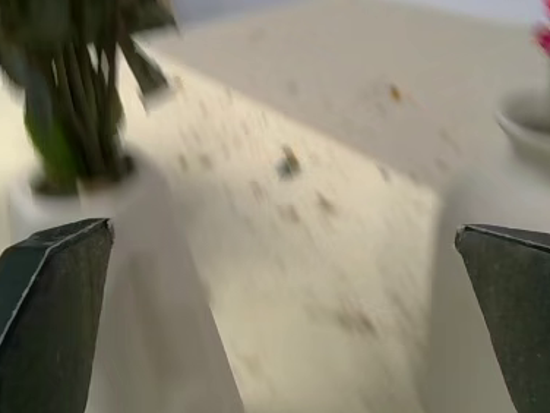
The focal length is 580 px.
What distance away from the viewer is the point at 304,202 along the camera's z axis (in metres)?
0.41

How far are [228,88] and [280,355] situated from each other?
379mm

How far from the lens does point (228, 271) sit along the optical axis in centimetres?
34.5

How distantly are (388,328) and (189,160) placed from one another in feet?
0.77

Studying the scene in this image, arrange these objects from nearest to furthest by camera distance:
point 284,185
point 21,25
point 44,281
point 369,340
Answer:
point 44,281 < point 21,25 < point 369,340 < point 284,185

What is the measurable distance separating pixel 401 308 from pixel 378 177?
143 mm

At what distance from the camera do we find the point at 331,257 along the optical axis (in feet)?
1.17

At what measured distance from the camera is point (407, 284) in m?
0.33

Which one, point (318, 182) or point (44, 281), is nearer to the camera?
point (44, 281)

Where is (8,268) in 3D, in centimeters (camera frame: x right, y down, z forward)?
(-3.3, 0.8, 7.1)

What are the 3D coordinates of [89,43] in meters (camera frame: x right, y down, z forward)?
(-0.046, -0.040, 0.139)

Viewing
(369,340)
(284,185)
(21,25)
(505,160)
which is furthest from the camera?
(284,185)

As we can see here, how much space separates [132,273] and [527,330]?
0.337 feet

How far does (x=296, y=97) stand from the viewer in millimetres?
577

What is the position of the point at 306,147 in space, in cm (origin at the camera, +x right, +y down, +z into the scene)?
(2.6, -5.0, 48.3)

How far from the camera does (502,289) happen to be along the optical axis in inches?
3.71

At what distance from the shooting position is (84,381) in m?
0.08

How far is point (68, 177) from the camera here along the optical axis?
0.535 feet

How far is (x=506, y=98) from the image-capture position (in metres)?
0.20

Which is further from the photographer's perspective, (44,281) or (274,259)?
(274,259)

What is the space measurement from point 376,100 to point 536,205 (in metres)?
0.39

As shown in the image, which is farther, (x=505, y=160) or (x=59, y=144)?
(x=505, y=160)

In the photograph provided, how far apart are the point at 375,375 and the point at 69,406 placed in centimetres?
22.1
